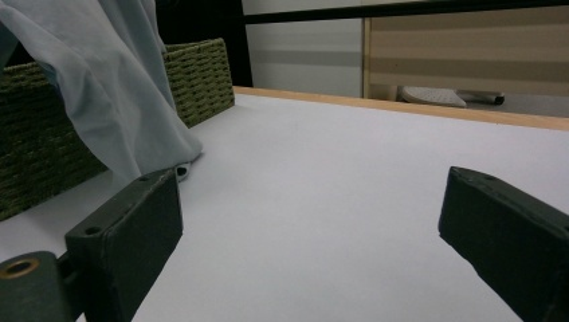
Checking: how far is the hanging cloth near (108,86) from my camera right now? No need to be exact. 27 cm
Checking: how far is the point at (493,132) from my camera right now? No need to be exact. 36 cm
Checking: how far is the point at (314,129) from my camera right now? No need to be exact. 42 cm
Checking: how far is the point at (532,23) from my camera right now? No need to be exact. 110 cm
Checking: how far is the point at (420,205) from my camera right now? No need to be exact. 26 cm
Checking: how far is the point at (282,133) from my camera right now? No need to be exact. 42 cm
